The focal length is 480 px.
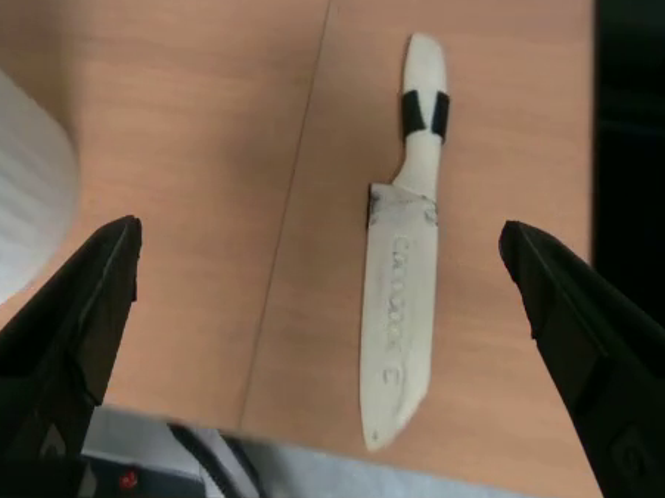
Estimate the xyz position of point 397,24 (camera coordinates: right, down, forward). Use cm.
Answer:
(4.6, -16.4, 35.2)

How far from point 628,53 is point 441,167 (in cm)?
15.7

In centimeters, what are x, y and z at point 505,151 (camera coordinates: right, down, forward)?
(11.1, -6.4, 32.3)

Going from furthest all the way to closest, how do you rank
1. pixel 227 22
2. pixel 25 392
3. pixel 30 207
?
pixel 227 22 > pixel 30 207 > pixel 25 392

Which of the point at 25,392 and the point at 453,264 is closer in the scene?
the point at 25,392

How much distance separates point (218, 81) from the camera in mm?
336

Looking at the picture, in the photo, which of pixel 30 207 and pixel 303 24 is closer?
pixel 30 207

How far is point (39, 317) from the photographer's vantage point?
0.265 ft

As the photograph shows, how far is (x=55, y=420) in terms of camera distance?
73 mm

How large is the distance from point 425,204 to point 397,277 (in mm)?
49

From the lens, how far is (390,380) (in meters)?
0.27

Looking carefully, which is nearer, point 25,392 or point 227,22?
point 25,392

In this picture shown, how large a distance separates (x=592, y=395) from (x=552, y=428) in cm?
20.6

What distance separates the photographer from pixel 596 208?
312 millimetres

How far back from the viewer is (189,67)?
0.34 meters

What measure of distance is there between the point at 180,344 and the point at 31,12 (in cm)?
28.9

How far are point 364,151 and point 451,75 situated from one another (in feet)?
0.28

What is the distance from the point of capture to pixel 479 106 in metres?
0.33

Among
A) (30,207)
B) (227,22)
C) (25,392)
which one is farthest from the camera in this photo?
(227,22)

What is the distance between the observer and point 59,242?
0.29m

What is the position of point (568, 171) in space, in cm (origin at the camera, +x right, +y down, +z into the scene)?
(14.9, -5.0, 32.0)

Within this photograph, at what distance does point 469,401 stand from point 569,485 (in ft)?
0.21

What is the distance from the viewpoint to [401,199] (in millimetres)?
296
